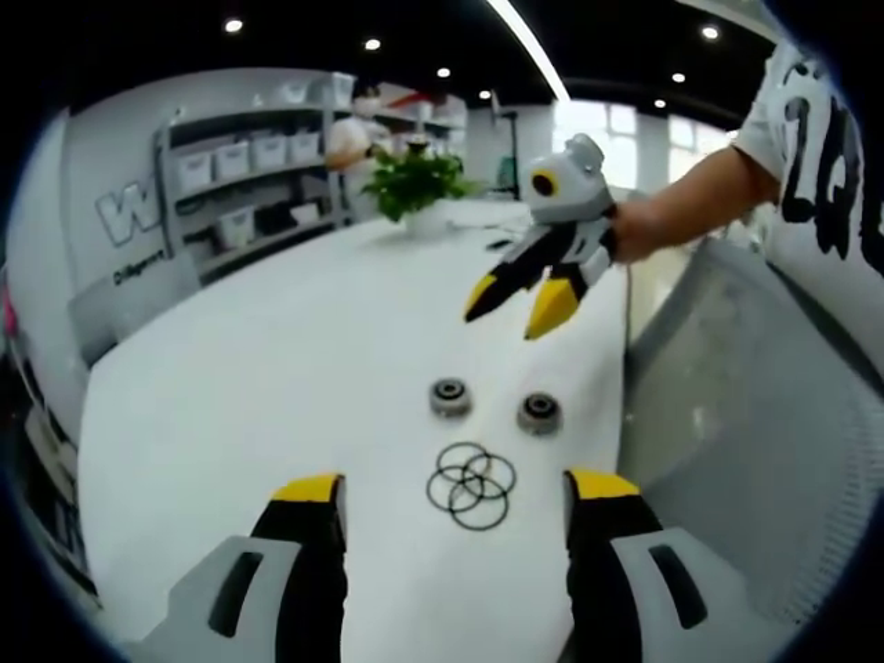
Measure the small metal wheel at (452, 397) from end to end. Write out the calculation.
Real span ≈ 3.8 cm
Opposite edges: (430, 397), (470, 397)
Span in the image = 470 − 430 = 40 px
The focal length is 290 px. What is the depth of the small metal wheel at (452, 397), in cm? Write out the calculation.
Depth = focal length × real span ÷ span in the image = 290 × 3.8 ÷ 40 = 27.6 cm
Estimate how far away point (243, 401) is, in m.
0.295
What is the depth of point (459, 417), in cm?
27.2
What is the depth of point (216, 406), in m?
0.283
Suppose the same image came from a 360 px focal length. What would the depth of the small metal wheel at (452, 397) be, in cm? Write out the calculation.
Depth = focal length × real span ÷ span in the image = 360 × 3.8 ÷ 40 = 34.2 cm
